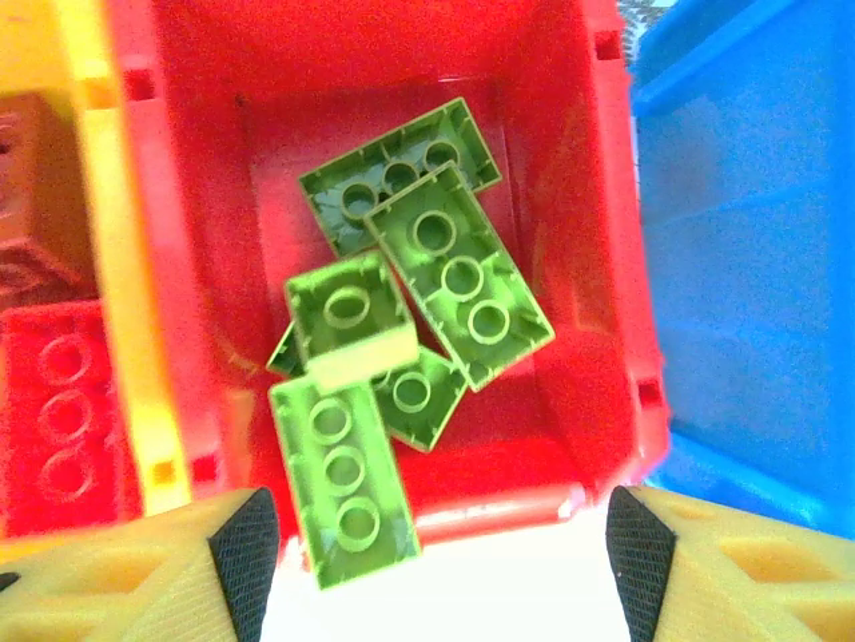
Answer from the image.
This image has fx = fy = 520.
Is the green lego brick at (345, 187) within 3 cm of the gripper's line of approach? Return a boolean. False
Tell me whether the blue bin at (743, 92) is left or right of the end effector. Right.
Robot, how far forward along the gripper's pointing direction is the red container at (247, 92) from your fingertips? 13.3 cm.
How far should the hand move laterally to line up with the red container at (247, 92)? 6.8 cm left.
